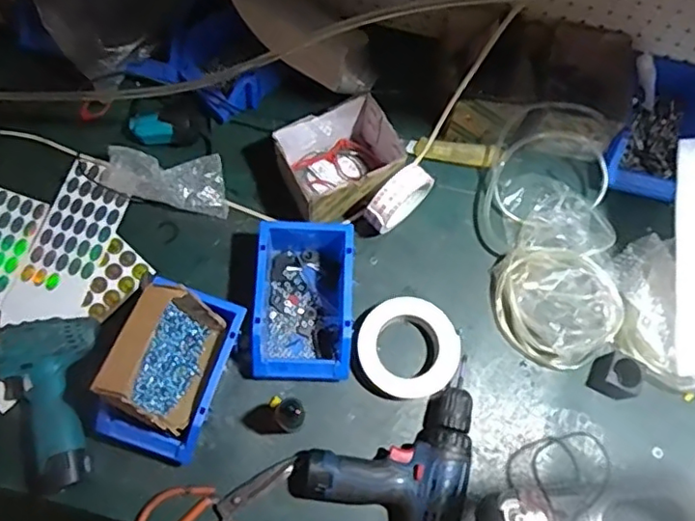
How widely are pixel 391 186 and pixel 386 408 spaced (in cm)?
27.0

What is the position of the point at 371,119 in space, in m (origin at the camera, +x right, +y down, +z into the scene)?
(0.031, -0.185, 0.796)

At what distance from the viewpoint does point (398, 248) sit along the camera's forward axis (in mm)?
813

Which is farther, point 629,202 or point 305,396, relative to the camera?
point 629,202

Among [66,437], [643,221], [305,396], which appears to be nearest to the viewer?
[66,437]

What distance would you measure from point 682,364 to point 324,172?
50.7 centimetres

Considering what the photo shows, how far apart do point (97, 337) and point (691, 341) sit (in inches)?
27.69

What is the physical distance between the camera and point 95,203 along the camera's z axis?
80.4cm

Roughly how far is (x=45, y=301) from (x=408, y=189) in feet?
1.560

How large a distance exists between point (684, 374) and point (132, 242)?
70.4 centimetres

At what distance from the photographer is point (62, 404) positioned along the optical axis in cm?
67.8

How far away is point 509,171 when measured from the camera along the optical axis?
2.717ft

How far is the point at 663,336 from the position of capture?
73.7cm

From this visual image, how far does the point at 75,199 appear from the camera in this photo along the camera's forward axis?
0.808 meters

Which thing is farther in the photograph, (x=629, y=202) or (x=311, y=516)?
(x=629, y=202)

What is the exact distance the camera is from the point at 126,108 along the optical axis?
0.866 meters

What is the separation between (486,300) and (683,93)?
0.402 m

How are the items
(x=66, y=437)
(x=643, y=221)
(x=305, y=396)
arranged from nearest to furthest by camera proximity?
(x=66, y=437) → (x=305, y=396) → (x=643, y=221)

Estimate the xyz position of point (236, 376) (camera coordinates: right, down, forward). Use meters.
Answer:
(-0.137, 0.143, 0.743)

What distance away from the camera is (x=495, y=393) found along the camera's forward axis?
756mm

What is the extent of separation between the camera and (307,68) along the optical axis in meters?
0.741

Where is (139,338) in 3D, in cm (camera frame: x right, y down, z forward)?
(-21.6, 8.0, 62.2)
